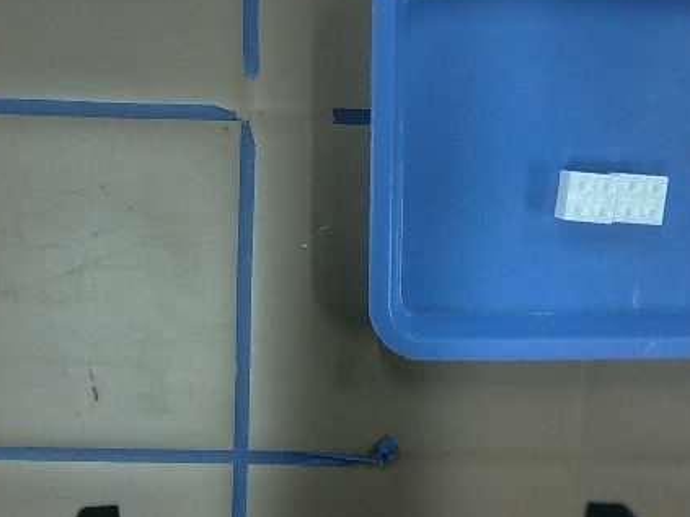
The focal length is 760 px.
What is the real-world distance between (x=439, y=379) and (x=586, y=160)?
0.589ft

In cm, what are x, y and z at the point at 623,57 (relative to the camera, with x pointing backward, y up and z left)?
(-50.9, 13.3, -18.4)

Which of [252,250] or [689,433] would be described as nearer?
[252,250]

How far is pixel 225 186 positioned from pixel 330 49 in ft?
0.373

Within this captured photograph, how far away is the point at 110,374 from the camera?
1.701 ft

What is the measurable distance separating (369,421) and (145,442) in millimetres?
158

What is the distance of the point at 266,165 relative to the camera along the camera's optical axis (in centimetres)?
50.3

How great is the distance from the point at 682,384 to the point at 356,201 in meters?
0.266

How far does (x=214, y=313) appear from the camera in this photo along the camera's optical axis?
0.517 m

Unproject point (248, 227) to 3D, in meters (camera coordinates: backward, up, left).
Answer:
(-0.509, 0.021, 0.065)

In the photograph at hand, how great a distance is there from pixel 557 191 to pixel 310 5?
8.12 inches

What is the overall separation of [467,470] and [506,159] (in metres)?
0.222

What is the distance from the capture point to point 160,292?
0.512 m

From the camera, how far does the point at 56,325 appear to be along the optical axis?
51.0 cm

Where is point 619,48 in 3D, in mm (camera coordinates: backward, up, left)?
(-507, 139, -180)

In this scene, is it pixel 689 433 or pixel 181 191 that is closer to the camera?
pixel 181 191

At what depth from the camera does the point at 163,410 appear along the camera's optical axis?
20.70 inches

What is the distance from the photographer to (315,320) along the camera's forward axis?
52.4 cm

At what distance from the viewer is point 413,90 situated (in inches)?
19.71

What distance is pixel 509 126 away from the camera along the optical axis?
1.674ft

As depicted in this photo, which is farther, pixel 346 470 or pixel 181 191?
pixel 346 470
